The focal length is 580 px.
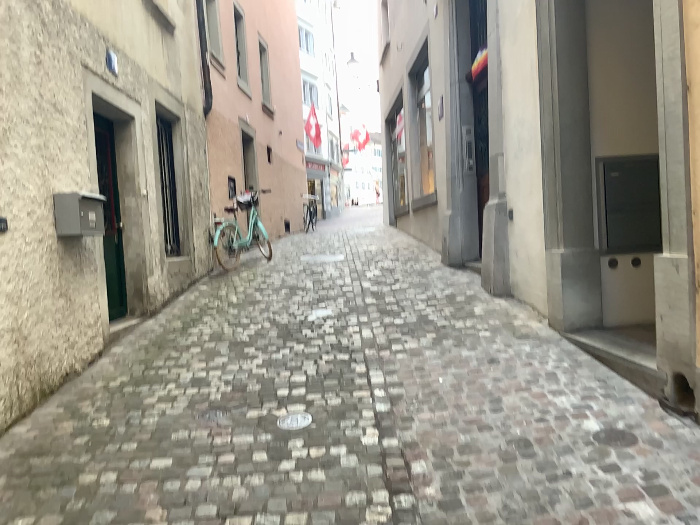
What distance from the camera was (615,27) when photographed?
416 cm

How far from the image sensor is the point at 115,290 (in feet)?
15.7

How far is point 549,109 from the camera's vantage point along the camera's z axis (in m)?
4.14

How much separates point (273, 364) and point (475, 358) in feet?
4.51

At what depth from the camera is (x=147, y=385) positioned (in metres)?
3.71

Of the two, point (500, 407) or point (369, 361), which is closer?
point (500, 407)

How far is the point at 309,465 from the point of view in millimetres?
2621

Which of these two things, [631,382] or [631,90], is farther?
[631,90]

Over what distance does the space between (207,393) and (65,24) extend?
282cm

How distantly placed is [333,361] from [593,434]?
6.06ft

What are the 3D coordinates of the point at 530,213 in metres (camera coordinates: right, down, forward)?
(1.52, -0.40, 4.75)

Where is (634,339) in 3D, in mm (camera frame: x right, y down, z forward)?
(1875, 493, 3770)

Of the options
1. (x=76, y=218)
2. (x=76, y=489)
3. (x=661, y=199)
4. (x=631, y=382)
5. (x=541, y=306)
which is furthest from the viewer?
(x=541, y=306)

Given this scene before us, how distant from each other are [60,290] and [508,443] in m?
2.96

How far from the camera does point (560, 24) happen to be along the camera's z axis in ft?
13.2

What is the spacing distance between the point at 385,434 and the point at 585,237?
2219 millimetres

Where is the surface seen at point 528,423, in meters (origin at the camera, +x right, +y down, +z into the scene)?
(0.89, 0.78, 2.82)

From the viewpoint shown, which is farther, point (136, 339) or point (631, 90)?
point (136, 339)

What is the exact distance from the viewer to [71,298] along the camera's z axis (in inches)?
158

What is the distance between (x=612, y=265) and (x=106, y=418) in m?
3.49

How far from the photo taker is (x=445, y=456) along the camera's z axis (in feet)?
8.53

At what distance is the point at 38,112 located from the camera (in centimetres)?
370

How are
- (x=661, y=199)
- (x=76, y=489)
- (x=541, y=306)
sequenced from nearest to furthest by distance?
1. (x=76, y=489)
2. (x=661, y=199)
3. (x=541, y=306)
